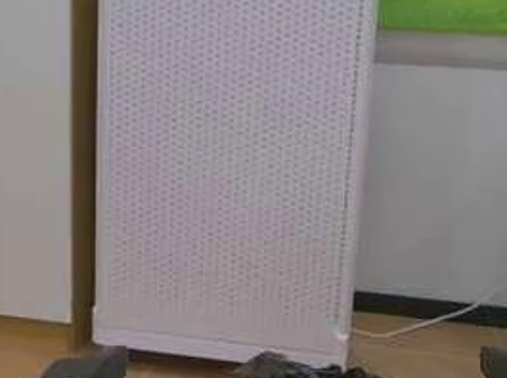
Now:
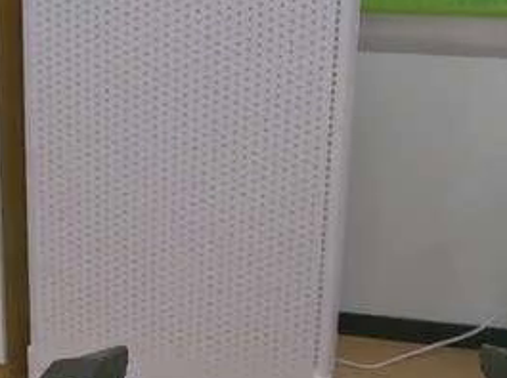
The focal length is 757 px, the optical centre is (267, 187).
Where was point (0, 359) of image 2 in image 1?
[68, 320]
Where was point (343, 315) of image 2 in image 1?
[358, 293]
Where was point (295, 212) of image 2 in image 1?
[322, 195]
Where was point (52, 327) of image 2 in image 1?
[114, 295]
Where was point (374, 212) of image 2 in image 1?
[384, 203]
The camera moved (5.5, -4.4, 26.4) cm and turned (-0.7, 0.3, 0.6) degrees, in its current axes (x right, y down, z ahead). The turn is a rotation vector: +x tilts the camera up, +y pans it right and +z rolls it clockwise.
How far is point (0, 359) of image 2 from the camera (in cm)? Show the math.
Same point in image 1: (68, 320)
Lens distortion: small
With the camera's turn undone = (68, 320) rotated by (0.7, -0.3, -0.6) degrees = (66, 313)
Disparity in x = 66 − 0 = 66 px
Pixels from centre = 66 − 267 = -201 px
Depth = (focal length × move right − pixels from centre × move ahead) ÷ disparity = (757 × 5.5 − (-201) × 26.4) ÷ 66 = (4163.5 − (-5306.4)) ÷ 66 = 9469.9 ÷ 66 = 143.5 cm
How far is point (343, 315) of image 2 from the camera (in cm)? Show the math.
Same point in image 1: (358, 293)
Lens distortion: small
With the camera's turn undone = (358, 293) rotated by (0.7, -0.3, -0.6) degrees = (355, 283)
Disparity in y = 283 − 315 = -32 px
Pixels from centre = 283 − 187 = 96 px
Depth = (focal length × move down − pixels from centre × move ahead) ÷ disparity = (757 × (-4.4) − 96 × 26.4) ÷ (-32) = (-3330.8 − 2534.4) ÷ (-32) = -5865.2 ÷ (-32) = 183.3 cm
